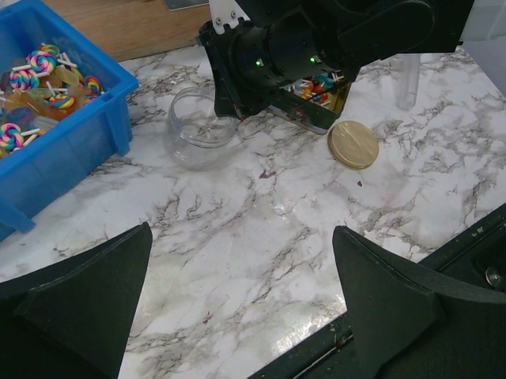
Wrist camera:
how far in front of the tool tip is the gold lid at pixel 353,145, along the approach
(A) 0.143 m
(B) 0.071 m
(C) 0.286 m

C

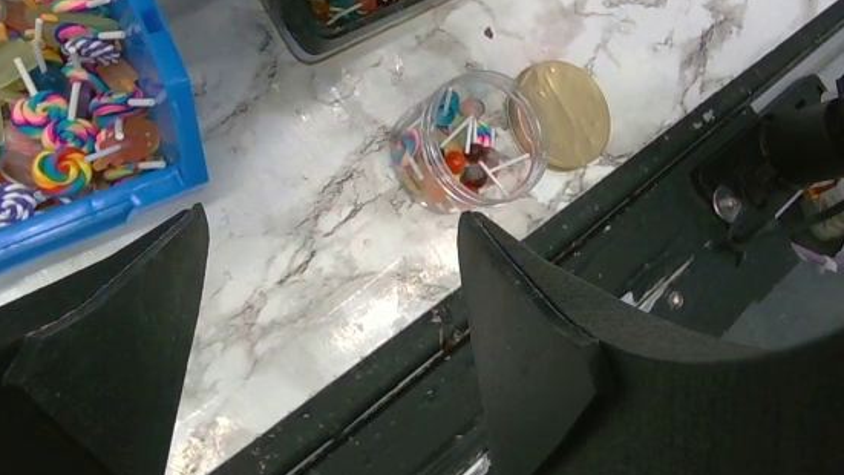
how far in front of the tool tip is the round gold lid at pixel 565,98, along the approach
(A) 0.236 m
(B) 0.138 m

A

